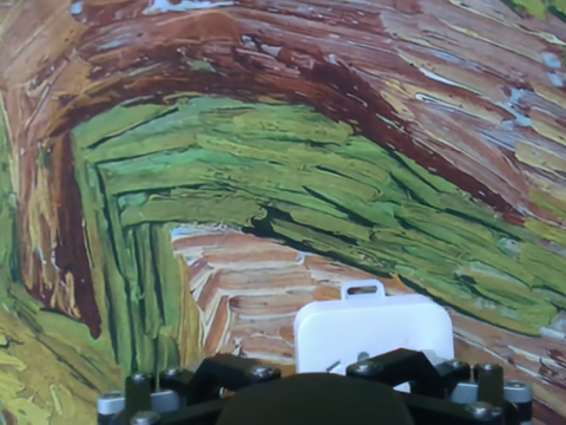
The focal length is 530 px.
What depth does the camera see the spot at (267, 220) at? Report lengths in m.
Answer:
Depth: 0.263 m.
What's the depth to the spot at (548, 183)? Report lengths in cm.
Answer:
I'd say 26.9 cm.
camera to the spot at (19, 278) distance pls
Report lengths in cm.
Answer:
It's roughly 26.0 cm from the lens.
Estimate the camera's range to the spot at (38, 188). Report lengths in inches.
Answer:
Depth: 10.2 in.
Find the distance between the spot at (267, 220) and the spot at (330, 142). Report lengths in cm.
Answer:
About 5.0 cm apart.
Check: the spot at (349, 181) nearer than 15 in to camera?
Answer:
Yes.
